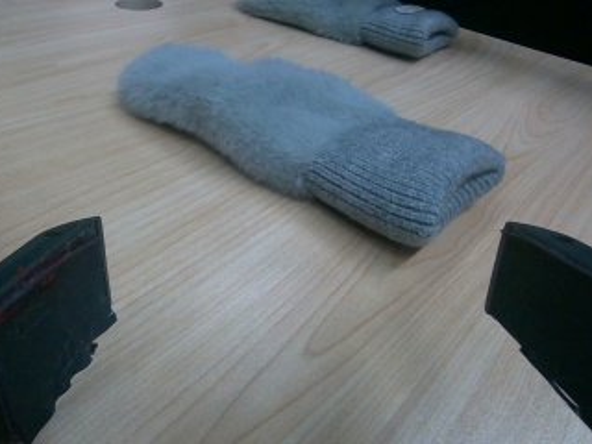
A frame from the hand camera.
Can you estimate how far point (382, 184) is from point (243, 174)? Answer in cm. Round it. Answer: 8 centimetres
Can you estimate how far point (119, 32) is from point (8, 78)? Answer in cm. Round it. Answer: 12 centimetres
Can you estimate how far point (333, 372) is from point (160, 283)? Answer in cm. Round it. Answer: 7 centimetres
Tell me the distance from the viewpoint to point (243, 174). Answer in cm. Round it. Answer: 21 centimetres
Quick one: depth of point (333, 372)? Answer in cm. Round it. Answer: 14 centimetres
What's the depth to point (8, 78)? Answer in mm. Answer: 264 millimetres
